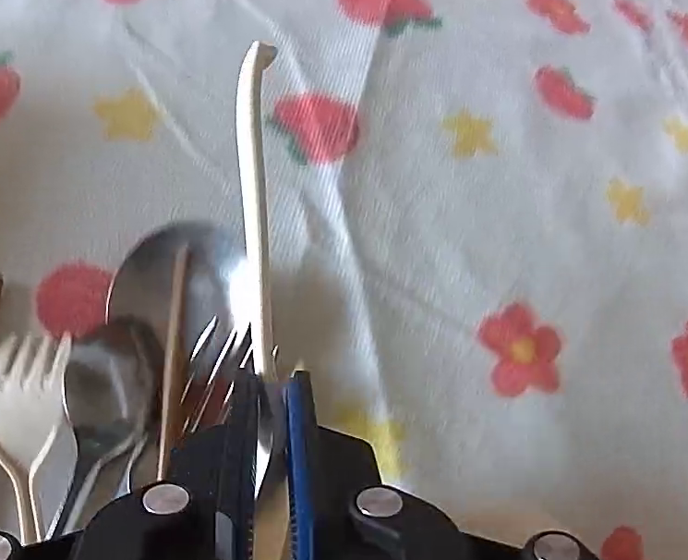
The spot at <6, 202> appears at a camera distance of 0.166 meters.
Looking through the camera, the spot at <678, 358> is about 0.207 meters away.
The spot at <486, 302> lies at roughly 0.194 meters from the camera.
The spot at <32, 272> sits 0.159 meters from the camera.
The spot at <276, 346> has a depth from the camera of 0.169 meters.
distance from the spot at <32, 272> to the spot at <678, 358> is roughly 0.245 meters
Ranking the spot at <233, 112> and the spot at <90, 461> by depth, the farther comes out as the spot at <233, 112>.
